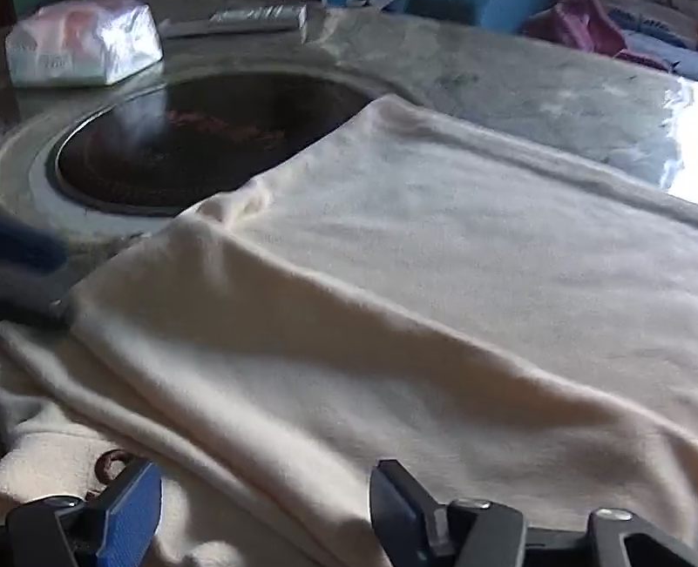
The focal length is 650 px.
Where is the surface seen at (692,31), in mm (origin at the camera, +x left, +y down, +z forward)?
(-937, -675, 1466)

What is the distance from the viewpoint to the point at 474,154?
0.384 meters

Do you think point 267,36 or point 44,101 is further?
point 267,36

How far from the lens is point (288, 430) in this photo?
20.1 cm

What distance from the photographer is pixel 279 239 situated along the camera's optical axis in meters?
0.305

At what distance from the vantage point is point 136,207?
1.151 ft

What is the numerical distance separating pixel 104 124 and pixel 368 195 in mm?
239

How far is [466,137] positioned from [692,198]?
14.8 cm

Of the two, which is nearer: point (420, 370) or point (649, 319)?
point (420, 370)

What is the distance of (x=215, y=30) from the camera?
636mm

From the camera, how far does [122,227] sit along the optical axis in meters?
0.331

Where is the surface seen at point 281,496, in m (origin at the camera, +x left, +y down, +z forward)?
(0.018, 0.060, 0.175)

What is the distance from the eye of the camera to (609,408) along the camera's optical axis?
0.189 m

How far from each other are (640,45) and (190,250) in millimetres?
1545

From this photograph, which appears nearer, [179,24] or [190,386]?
[190,386]

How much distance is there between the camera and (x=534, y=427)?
19.6 cm

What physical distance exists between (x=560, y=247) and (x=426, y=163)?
0.105 metres
